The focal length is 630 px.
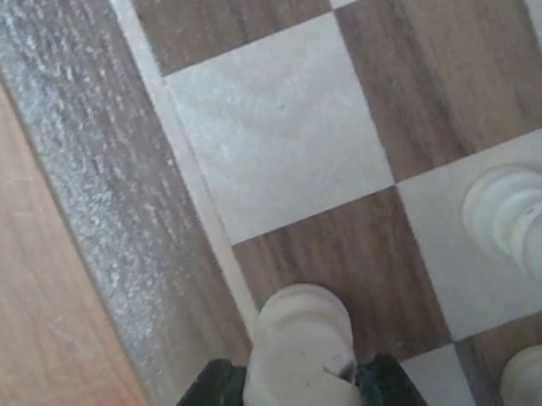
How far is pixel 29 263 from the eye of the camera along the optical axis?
0.137 meters

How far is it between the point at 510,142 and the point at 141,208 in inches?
2.49

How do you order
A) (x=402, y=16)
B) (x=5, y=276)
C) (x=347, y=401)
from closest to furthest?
(x=347, y=401) < (x=402, y=16) < (x=5, y=276)

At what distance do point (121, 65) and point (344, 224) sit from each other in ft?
0.149

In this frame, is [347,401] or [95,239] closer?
[347,401]

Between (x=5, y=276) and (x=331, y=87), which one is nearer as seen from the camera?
(x=331, y=87)

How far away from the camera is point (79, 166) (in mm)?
107

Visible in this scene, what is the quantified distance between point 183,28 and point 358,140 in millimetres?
34

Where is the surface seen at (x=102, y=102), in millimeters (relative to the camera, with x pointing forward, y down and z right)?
(105, -17, -28)

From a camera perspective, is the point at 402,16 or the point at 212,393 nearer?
the point at 212,393

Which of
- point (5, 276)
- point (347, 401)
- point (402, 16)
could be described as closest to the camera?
point (347, 401)

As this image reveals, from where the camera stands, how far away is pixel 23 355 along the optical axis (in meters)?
0.141

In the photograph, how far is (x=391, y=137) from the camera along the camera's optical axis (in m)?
0.104

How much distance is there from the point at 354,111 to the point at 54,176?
0.052 m

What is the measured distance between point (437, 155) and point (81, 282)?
0.080 m

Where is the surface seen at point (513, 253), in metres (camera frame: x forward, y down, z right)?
(0.090, 0.007, 0.035)

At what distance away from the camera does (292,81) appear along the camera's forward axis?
4.05 inches

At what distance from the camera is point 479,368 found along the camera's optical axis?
0.370 ft

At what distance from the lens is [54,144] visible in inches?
4.20

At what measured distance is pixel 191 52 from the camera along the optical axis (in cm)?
10.2

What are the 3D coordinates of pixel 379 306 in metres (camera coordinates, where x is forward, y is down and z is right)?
(0.111, 0.018, 0.019)

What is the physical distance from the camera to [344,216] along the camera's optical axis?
10.7cm
